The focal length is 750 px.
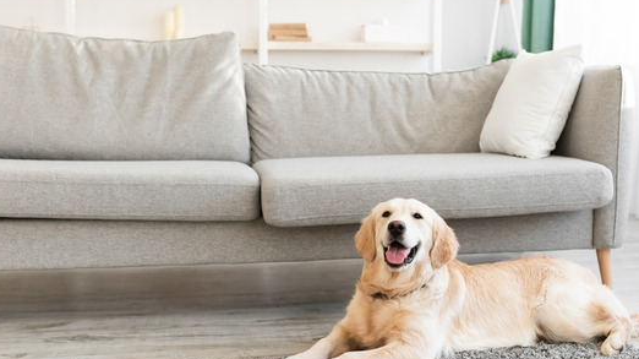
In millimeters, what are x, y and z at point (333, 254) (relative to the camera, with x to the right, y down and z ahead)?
(45, 236, 2353)

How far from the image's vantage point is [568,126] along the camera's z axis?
2728 millimetres

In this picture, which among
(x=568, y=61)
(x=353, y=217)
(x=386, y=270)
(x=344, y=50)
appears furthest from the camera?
(x=344, y=50)

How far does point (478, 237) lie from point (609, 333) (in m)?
0.56

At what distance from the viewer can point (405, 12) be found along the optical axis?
5.40 meters

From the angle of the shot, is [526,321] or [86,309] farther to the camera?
[86,309]

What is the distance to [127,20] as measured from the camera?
16.7ft

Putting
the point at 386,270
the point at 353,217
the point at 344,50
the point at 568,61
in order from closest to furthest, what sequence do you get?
1. the point at 386,270
2. the point at 353,217
3. the point at 568,61
4. the point at 344,50

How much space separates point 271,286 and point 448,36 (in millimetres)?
3565

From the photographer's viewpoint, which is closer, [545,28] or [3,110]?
[3,110]

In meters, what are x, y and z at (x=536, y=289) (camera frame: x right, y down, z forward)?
(0.60, 0.31, 2.05)

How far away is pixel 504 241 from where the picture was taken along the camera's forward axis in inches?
96.9

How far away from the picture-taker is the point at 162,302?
2.56 meters

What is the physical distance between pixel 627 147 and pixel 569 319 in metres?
0.80

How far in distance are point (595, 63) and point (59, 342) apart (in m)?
3.87

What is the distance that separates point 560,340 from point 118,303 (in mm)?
1444

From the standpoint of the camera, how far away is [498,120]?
2.78 meters

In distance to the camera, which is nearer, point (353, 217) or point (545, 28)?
point (353, 217)

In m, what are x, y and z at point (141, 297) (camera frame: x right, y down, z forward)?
(-0.62, 0.41, 2.63)

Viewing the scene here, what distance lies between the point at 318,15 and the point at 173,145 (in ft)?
9.12

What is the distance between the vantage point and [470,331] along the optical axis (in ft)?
6.41

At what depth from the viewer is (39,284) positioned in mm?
2828

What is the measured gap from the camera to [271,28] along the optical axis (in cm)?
498
